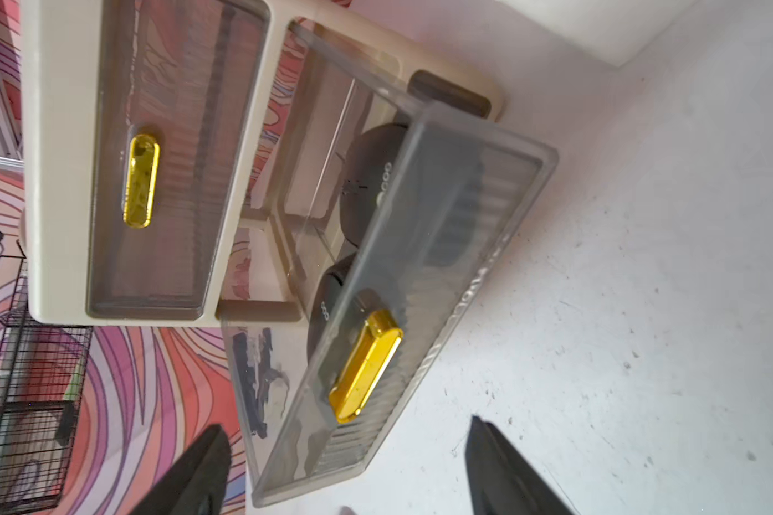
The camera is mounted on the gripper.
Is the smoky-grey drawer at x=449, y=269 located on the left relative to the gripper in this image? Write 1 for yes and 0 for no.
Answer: 0
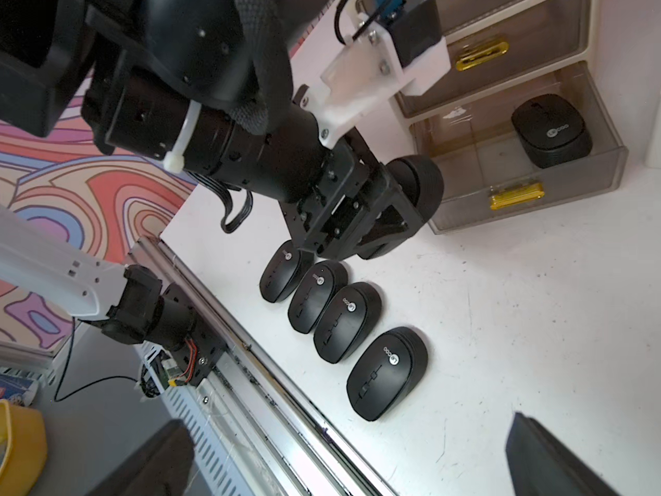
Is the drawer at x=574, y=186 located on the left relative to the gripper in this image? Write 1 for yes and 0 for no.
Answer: 0
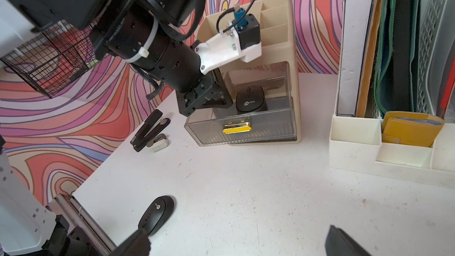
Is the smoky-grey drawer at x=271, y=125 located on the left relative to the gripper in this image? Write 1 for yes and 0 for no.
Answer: 0
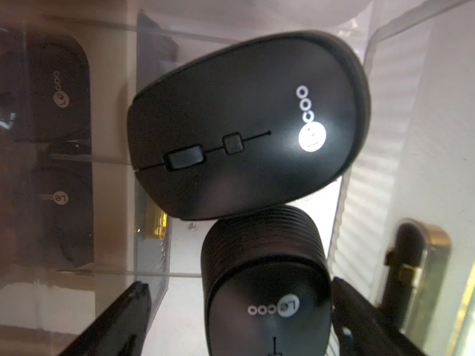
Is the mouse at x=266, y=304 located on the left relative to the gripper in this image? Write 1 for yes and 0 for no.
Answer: 0
